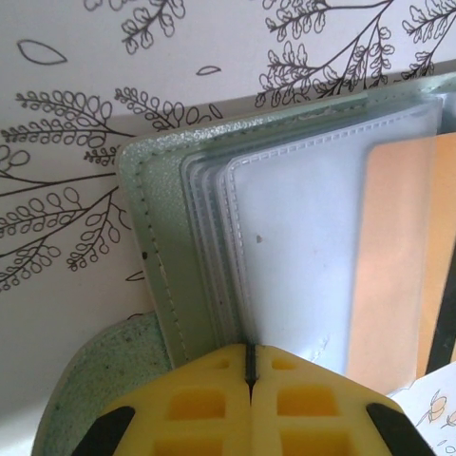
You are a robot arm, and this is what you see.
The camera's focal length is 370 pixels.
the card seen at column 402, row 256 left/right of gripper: Right
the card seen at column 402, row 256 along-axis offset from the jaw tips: 2 centimetres
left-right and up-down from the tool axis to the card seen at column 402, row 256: Right by 4 centimetres, up by 2 centimetres
